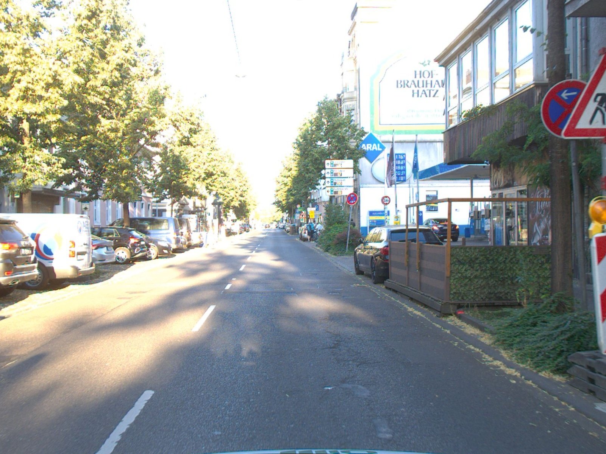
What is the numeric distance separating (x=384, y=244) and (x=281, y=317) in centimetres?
598

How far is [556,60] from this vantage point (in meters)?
7.70

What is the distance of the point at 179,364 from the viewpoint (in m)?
7.01

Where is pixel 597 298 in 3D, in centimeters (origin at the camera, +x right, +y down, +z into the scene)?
(560, 130, 1170)

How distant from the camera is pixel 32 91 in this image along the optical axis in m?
15.5

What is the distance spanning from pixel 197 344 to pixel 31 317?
4.52 metres

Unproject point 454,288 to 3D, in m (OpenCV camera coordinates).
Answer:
(2.53, 0.98, 10.22)

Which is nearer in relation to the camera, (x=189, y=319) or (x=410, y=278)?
(x=189, y=319)

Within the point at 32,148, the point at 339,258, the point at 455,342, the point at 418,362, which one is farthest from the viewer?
the point at 339,258

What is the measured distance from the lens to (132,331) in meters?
9.12

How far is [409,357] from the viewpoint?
7.22m

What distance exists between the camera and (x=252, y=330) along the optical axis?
900cm

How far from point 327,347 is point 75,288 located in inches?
410

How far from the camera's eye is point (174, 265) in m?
25.0

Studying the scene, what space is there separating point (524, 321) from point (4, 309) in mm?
9557

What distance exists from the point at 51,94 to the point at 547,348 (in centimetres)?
1315

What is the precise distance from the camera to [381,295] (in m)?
13.7

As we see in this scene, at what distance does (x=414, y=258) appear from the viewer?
12.7 meters

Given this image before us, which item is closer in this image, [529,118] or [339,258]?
[529,118]

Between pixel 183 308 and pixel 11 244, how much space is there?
420cm

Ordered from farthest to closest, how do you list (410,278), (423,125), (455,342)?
(423,125)
(410,278)
(455,342)

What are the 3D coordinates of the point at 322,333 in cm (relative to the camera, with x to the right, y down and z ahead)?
(28, 145, 875)

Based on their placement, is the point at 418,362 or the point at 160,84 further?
the point at 160,84
